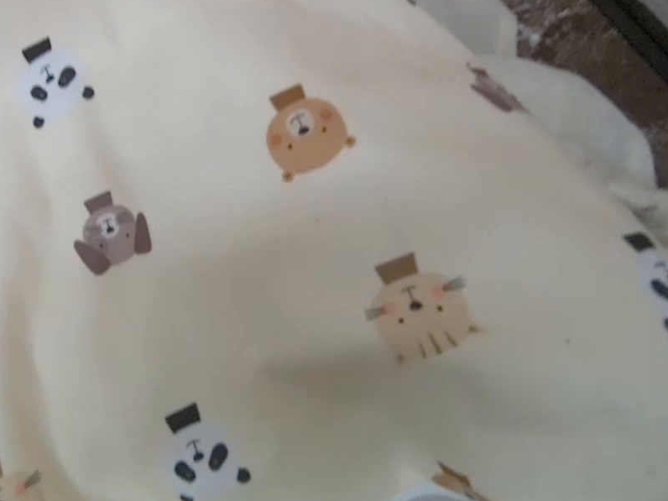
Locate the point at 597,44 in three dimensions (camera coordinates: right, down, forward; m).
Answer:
(0.137, -0.107, 0.365)

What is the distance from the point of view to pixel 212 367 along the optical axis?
0.635ft

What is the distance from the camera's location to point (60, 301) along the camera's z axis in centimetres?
18.9

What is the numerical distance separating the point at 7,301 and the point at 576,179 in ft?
0.661

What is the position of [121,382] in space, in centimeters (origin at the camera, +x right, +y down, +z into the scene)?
(-7.4, 4.4, 18.8)

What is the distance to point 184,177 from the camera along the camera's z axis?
0.200m

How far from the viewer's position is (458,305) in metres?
0.191

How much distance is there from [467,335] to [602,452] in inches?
1.93

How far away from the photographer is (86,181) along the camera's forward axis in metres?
0.197

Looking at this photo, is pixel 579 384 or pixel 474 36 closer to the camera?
pixel 579 384

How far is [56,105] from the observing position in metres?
0.198

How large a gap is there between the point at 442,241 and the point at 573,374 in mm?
49

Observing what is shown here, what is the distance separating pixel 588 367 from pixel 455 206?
0.184ft

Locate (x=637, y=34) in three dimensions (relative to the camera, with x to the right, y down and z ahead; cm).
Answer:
(15.7, -11.1, 37.0)

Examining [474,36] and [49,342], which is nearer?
[49,342]

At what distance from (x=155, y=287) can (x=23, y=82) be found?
9.4 cm

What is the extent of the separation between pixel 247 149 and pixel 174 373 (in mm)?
79

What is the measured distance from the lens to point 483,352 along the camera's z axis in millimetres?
188

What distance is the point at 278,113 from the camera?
0.202 m

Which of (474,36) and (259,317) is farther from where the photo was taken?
(474,36)

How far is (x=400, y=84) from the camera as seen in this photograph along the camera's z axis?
0.216 m
